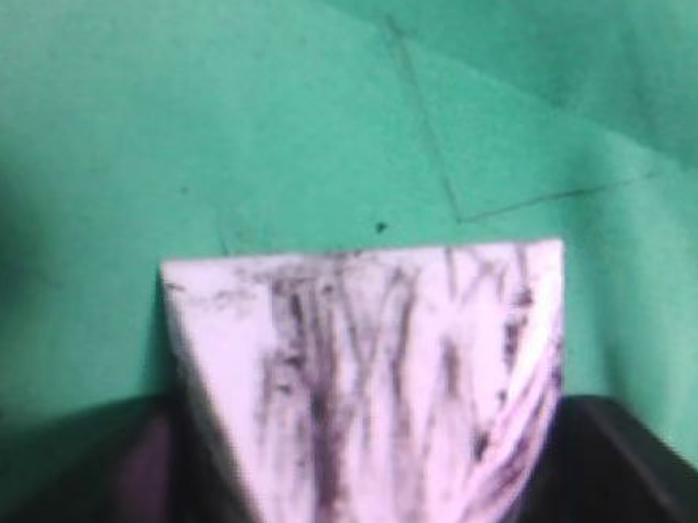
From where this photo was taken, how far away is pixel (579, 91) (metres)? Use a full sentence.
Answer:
Relative to the camera, pixel (579, 91) sits at a depth of 0.106 m.
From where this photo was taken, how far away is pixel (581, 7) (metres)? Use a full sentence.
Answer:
Relative to the camera, pixel (581, 7) sits at a depth of 0.103 m.
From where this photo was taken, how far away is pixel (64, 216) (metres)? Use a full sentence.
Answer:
Relative to the camera, pixel (64, 216) sits at a depth of 0.114 m.
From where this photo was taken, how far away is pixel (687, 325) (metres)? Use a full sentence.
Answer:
Relative to the camera, pixel (687, 325) sits at a depth of 0.116 m.
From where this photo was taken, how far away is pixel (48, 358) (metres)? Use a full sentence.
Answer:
Relative to the camera, pixel (48, 358) sits at a depth of 0.121 m.
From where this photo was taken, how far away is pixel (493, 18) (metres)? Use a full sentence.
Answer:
Relative to the camera, pixel (493, 18) sits at a depth of 0.104 m.
